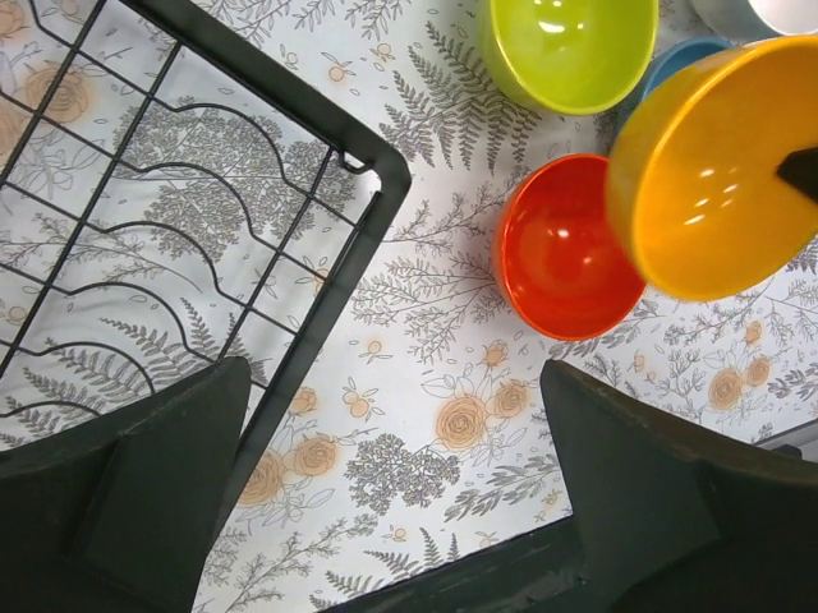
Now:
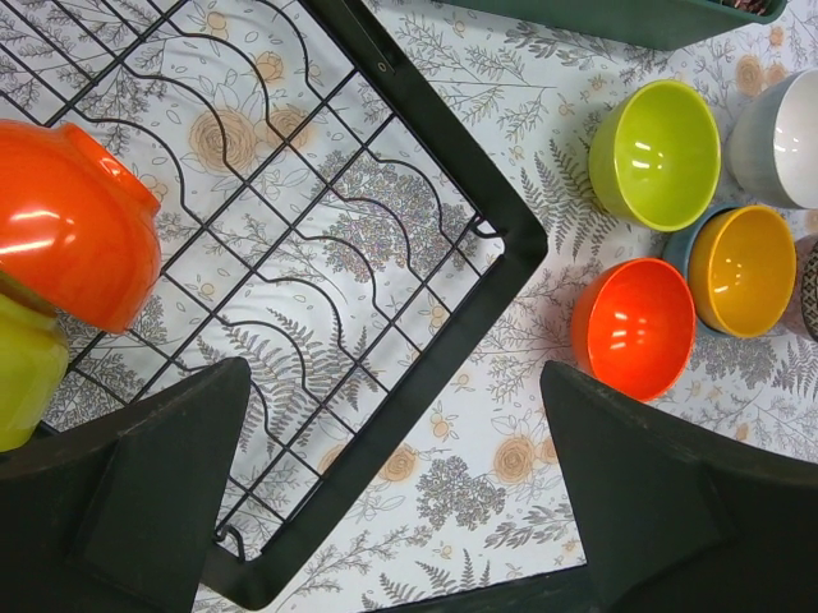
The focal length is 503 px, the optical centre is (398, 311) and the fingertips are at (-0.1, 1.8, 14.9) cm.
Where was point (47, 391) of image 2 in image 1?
out of view
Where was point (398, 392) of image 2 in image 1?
[278, 383]
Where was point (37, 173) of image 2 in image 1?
out of view
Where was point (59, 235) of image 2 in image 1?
out of view
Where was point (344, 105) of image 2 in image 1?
[124, 45]
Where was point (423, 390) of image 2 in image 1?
[307, 373]
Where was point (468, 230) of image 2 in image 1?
[334, 170]
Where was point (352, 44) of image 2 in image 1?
out of view
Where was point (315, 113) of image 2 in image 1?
[77, 66]
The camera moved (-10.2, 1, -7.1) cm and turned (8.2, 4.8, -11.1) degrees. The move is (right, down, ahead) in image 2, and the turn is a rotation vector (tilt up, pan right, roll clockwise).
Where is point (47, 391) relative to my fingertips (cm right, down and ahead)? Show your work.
Match in image 1: out of view, so can't triangulate
Depth ~ 21.9 cm
Right of the camera ~ -15.5 cm
Down from the camera ~ 3.5 cm
Offset = (right, down, depth) - fingertips = (-15.5, 3.5, 21.9) - (-0.1, 1.8, 14.9) = (-15.4, 1.7, 7.0) cm
Between the fingers? no
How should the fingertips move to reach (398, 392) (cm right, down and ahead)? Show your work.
Match in image 1: (278, 383)
Lens distortion: small
Without the rotation = (278, 383) rotated by (-8.2, -4.8, 11.1) degrees = (209, 431)
Disparity in x = 209 - 398 = -189 px
Pixels from centre = 209 - 398 = -189 px
Depth = (focal length * move right - pixels from centre * move ahead) / disparity = (503 * (-10.2) - (-189) * (-7.1)) / (-189) = (-5130.6 - 1341.9) / (-189) = -6472.5 / (-189) = 34.2 cm
Right of the camera = (x - centre x) * depth / focal length = (398 - 398) * 34.2 / 503 = 0.0 cm
Down from the camera = (y - centre y) * depth / focal length = (392 - 311) * 34.2 / 503 = 5.5 cm
Offset = (right, down, depth) - fingertips = (0.0, 5.5, 34.2) - (-0.1, 1.8, 14.9) = (0.1, 3.7, 19.3) cm
Between the fingers? no
